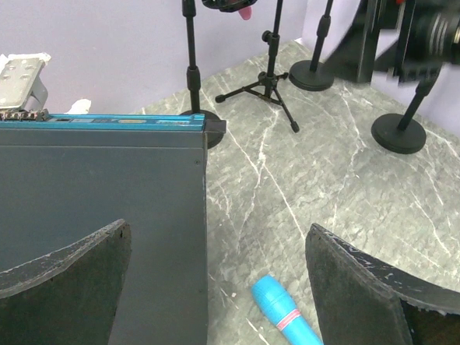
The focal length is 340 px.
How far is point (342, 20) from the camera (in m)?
0.833
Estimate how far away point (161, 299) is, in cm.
38.4
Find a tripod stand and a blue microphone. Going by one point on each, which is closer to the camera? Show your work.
Tripod stand: pixel (268, 78), depth ≈ 70.7 cm
Blue microphone: pixel (275, 301), depth ≈ 45.0 cm
Compare the depths: 45.0 < 70.7
Answer: blue microphone
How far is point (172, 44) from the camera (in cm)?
69.7
